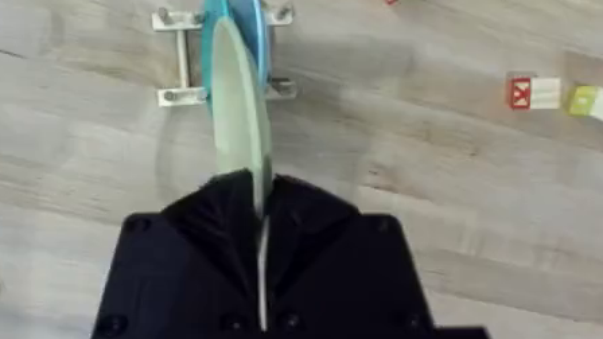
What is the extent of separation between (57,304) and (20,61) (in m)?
0.230

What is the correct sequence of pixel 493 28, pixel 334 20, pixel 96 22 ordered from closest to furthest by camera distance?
pixel 96 22
pixel 334 20
pixel 493 28

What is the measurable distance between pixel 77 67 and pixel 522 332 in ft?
1.741

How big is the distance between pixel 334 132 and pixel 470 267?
0.205 metres

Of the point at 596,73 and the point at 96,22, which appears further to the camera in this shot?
the point at 596,73

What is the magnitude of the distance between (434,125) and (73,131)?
34.7cm

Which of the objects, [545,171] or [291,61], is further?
[545,171]

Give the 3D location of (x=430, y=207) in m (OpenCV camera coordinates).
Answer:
(0.129, 0.039, 0.516)

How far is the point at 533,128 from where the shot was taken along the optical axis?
52.5 centimetres

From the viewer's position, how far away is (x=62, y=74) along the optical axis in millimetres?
425

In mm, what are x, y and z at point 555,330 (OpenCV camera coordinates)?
(272, 174, 567)

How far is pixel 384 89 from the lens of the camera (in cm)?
48.7

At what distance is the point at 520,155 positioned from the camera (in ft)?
1.729

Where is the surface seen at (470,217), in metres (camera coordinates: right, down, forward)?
(0.172, 0.049, 0.526)

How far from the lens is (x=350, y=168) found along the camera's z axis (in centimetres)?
49.3

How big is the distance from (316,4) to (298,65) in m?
0.059

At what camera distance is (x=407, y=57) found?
0.487 m

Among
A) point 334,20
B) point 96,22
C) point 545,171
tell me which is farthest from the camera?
point 545,171

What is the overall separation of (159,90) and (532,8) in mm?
375

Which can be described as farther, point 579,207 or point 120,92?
point 579,207

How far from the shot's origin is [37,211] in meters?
0.438

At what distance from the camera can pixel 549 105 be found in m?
0.492

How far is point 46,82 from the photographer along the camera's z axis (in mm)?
423
